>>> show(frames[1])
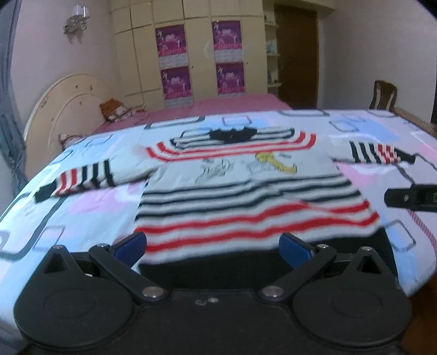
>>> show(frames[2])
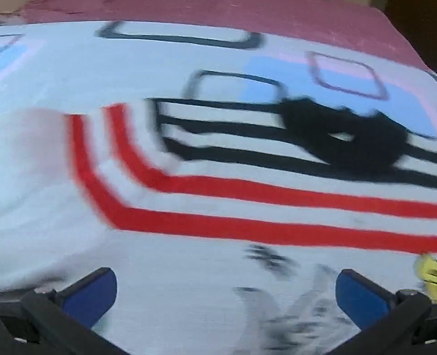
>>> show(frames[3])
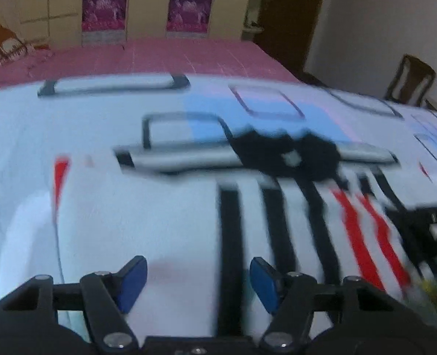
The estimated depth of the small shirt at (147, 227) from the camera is 0.6 feet.
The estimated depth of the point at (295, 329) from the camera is 0.2 feet.
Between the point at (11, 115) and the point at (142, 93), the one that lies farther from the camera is the point at (142, 93).
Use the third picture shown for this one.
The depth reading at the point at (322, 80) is 9.8 feet.
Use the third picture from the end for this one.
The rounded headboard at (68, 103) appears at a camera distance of 3.8 feet.
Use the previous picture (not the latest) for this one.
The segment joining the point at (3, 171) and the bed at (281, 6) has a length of 5.1 feet.
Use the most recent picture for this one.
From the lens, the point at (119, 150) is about 0.8 feet away.
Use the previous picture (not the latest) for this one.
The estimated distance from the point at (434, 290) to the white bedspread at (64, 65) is 1.5 feet.
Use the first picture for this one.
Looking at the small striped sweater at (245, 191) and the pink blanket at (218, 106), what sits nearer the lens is the small striped sweater.
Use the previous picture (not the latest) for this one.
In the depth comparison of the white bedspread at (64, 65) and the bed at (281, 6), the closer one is the white bedspread.
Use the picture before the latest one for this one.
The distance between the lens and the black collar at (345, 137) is 1.0 feet.
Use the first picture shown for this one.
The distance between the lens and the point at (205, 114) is 5.4 feet.
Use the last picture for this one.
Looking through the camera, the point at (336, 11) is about 8.3 feet away.
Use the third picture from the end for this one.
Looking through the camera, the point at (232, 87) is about 8.4 feet away.
